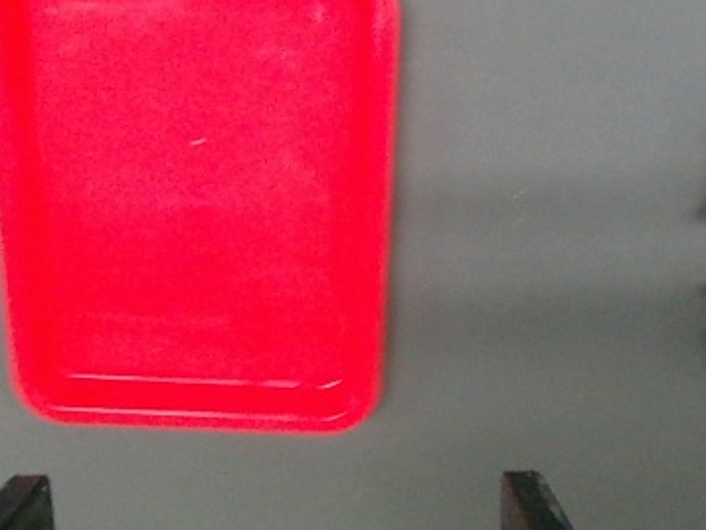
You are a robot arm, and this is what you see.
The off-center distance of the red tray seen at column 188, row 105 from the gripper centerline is 85 mm left.
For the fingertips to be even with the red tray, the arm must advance 366 mm.
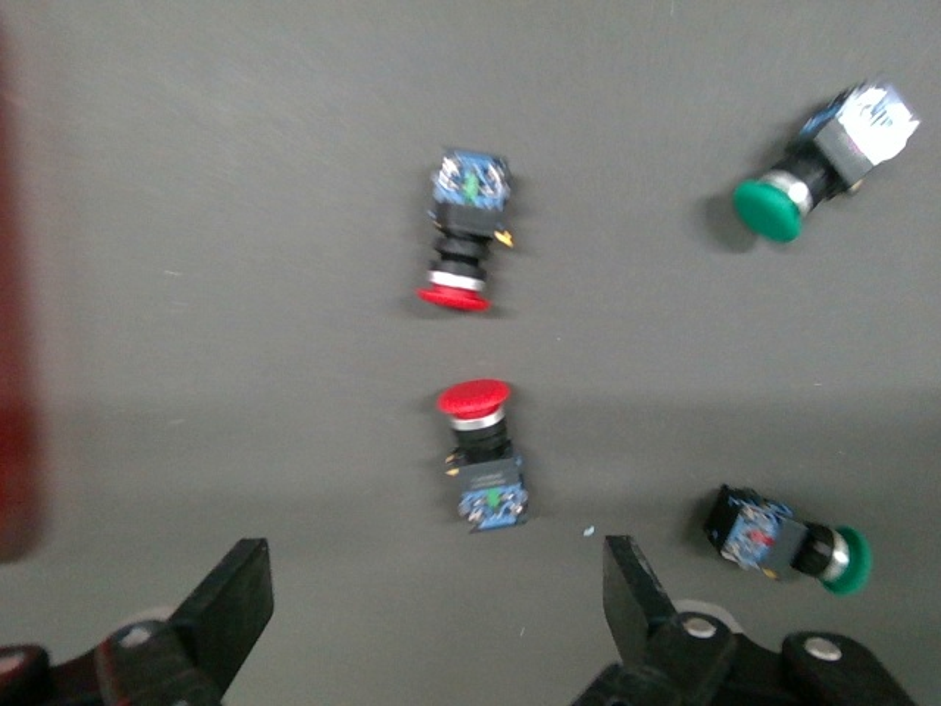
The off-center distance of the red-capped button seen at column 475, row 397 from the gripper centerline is 10 mm right.
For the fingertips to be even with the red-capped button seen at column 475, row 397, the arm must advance 139 mm.
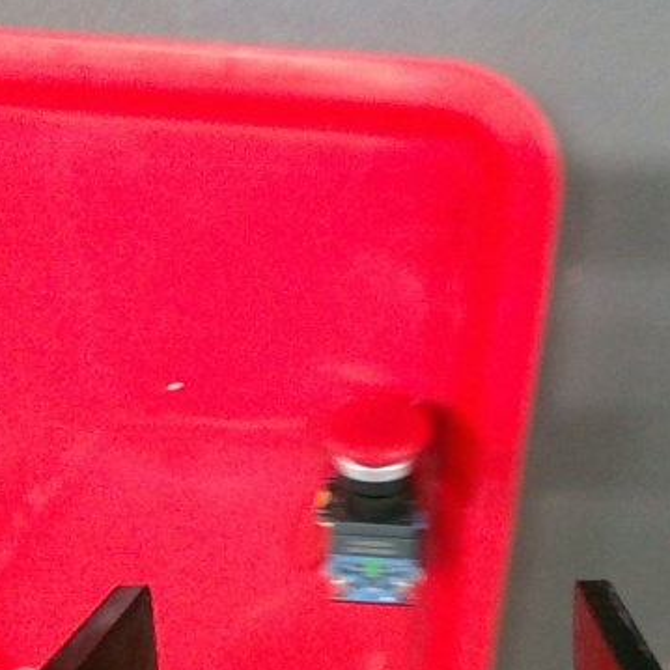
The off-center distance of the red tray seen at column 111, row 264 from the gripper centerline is 98 mm left.
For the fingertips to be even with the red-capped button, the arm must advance 100 mm.
